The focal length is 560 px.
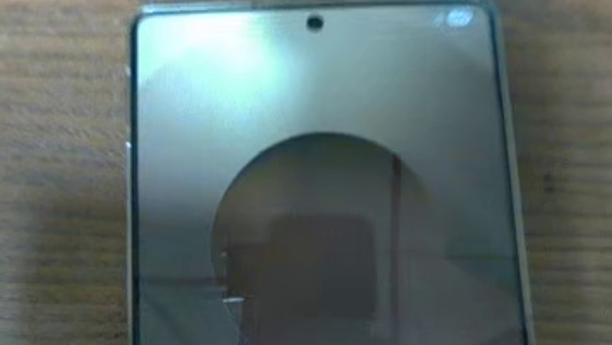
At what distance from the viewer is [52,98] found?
119 millimetres

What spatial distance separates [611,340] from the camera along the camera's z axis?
11.7cm

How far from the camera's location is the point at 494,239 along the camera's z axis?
11.0cm

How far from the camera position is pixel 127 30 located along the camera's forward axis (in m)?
0.123

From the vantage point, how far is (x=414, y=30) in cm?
11.5

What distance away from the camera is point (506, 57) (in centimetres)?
12.7

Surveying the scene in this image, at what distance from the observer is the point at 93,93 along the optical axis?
12.0 centimetres

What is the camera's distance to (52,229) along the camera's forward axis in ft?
0.376

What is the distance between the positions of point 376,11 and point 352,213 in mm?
42

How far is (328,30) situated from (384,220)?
40 mm

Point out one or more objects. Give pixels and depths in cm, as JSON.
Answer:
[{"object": "phone", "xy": [326, 222], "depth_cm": 10.9}]

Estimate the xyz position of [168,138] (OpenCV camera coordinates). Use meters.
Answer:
(-0.027, -0.007, 0.110)

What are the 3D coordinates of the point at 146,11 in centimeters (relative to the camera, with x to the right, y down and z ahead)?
(-3.5, -3.5, 12.3)

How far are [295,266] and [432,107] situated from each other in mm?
42
